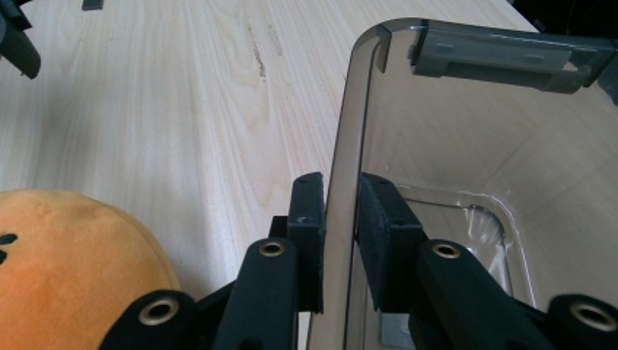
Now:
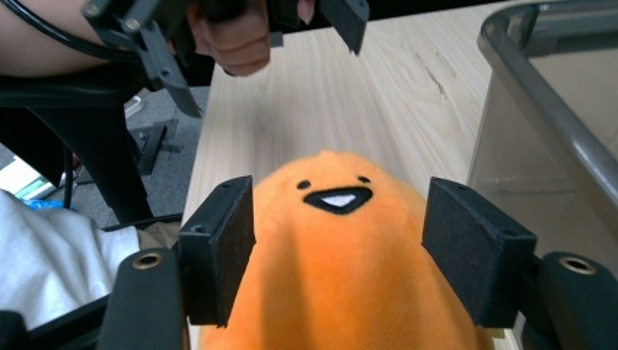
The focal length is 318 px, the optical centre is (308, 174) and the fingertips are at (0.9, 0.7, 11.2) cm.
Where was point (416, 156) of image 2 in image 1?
[216, 151]
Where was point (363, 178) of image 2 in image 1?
[11, 236]
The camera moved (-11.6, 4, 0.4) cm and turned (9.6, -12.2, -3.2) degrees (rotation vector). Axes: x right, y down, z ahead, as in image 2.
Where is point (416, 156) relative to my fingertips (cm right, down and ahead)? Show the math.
Match in image 1: (216, 151)
Lens distortion: small
Corrected for the turn = (216, 151) rotated by (-9.6, 12.2, 3.2) degrees = (286, 201)
Shift in x = 286 - 416 = -130 px
Pixels from centre = 286 - 308 = -22 px
Depth = (focal length * move right - pixels from centre * move ahead) / shift = (318 * (-11.6) - (-22) * 0.4) / (-130) = (-3688.8 - (-8.8)) / (-130) = -3680 / (-130) = 28.3 cm
Right of the camera = (x - centre x) * depth / focal length = (416 - 308) * 28.3 / 318 = 9.6 cm
Down from the camera = (y - centre y) * depth / focal length = (156 - 174) * 28.3 / 318 = -1.6 cm
Offset = (right, down, depth) - fingertips = (9.6, -1.6, 28.3) - (0.9, 0.7, 11.2) = (8.7, -2.3, 17.1) cm
Is that point where the fingertips would close? no
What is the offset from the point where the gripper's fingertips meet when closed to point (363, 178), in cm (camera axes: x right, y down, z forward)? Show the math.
Match in image 1: (11, 236)
Lens distortion: small
Corrected for the turn = (11, 236) rotated by (-9.6, 12.2, 3.2) degrees = (106, 266)
Shift in x = 106 - 363 = -257 px
Pixels from centre = 106 - 308 = -202 px
Depth = (focal length * move right - pixels from centre * move ahead) / shift = (318 * (-11.6) - (-202) * 0.4) / (-257) = (-3688.8 - (-80.8)) / (-257) = -3608 / (-257) = 14.0 cm
Right of the camera = (x - centre x) * depth / focal length = (363 - 308) * 14.0 / 318 = 2.4 cm
Down from the camera = (y - centre y) * depth / focal length = (178 - 174) * 14.0 / 318 = 0.2 cm
Offset = (right, down, depth) - fingertips = (2.4, 0.2, 14.0) - (0.9, 0.7, 11.2) = (1.5, -0.5, 2.8) cm
Is that point where the fingertips would close? no
